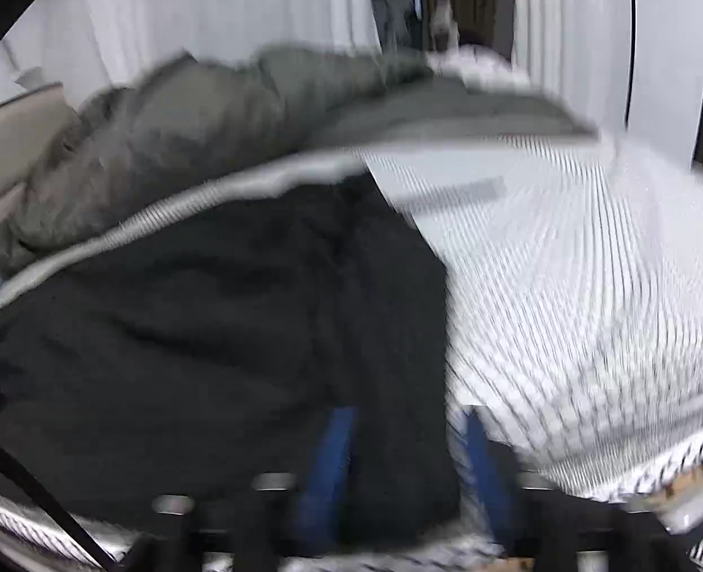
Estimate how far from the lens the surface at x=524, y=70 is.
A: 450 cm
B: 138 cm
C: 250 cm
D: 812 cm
B
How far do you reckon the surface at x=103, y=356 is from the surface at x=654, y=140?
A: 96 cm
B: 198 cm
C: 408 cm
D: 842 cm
B
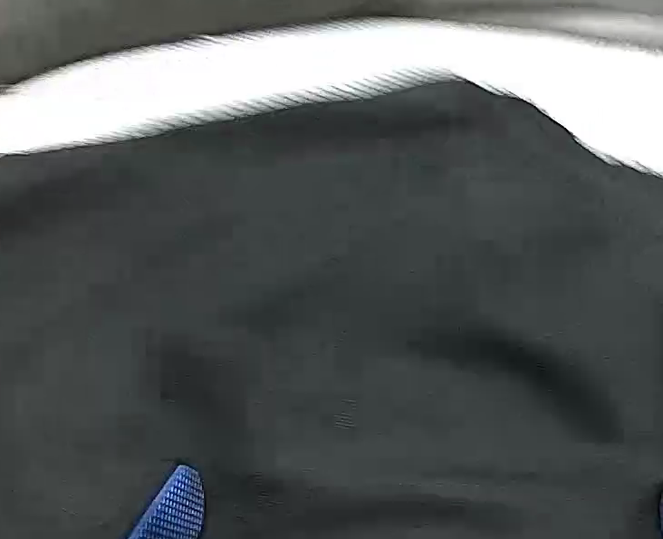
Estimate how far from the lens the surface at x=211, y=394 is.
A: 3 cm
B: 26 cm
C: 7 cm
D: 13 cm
D
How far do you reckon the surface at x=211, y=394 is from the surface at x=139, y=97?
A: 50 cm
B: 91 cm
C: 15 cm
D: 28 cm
D
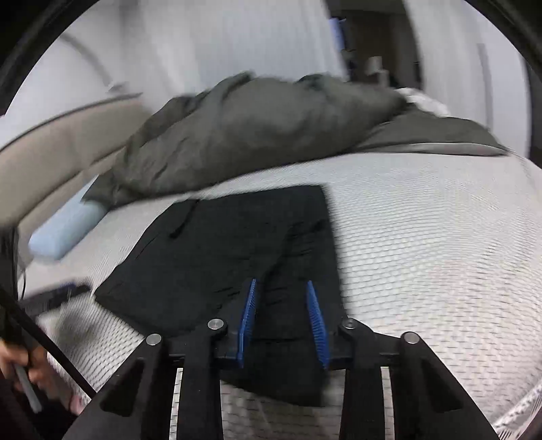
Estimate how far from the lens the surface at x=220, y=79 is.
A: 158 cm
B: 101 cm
A
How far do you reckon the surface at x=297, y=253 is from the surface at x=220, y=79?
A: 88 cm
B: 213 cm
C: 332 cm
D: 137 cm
B
